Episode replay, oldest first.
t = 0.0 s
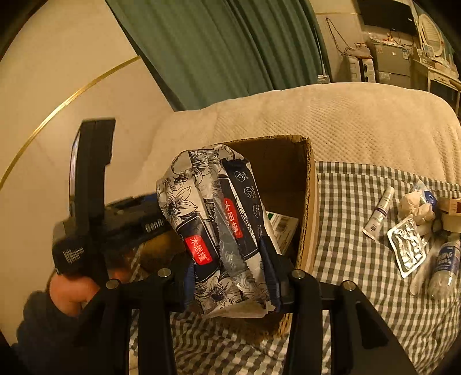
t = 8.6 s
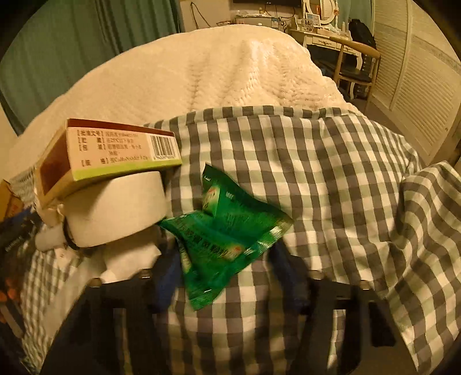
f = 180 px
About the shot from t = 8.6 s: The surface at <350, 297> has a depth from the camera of 2.3 in.
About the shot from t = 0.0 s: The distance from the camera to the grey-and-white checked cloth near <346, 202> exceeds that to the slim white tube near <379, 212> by 2.1 in.
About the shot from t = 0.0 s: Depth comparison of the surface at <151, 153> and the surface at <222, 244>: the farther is the surface at <151, 153>.
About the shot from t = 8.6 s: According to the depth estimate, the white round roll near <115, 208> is 2.9 in from the camera.
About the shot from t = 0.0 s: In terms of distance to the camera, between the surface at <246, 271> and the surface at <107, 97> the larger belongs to the surface at <107, 97>.
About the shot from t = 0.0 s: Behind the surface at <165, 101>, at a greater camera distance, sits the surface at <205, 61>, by 9.4 in.
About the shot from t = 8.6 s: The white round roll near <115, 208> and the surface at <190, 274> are 2.3 in apart.
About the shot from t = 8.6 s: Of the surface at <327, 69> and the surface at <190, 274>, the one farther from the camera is the surface at <327, 69>.
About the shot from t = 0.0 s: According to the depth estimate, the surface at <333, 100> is 15.9 in from the camera.
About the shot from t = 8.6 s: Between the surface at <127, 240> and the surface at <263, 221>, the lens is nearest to the surface at <127, 240>.
